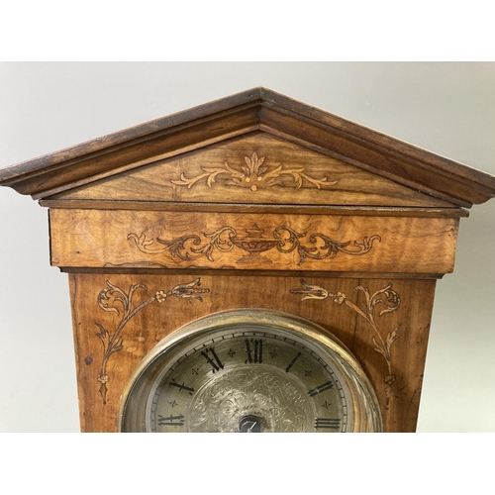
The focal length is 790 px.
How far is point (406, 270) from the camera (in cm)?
43.1
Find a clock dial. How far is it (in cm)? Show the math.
Location: (249, 379)
Opposite edges: (131, 381), (368, 383)
Apparent size = √((368 − 131)² + (383 − 381)²) = 237 px
True size ≈ 13.9 cm
Distance = focal length × true size ÷ apparent size = 790 × 13.9 ÷ 237 = 46.3 cm
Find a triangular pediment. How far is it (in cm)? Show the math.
Location: (252, 178)
Opposite edges: (53, 196), (454, 205)
Apparent size = √((454 − 53)² + (205 − 196)²) = 401 px
True size ≈ 21.4 cm
Distance = focal length × true size ÷ apparent size = 790 × 21.4 ÷ 401 = 42.2 cm
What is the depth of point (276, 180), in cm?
42.1
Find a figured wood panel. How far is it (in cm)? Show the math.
Location: (252, 242)
Opposite edges: (50, 239), (454, 245)
Apparent size = √((454 − 50)² + (245 − 239)²) = 404 px
True size ≈ 21.9 cm
Distance = focal length × true size ÷ apparent size = 790 × 21.9 ÷ 404 = 42.8 cm
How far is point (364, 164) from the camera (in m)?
0.419
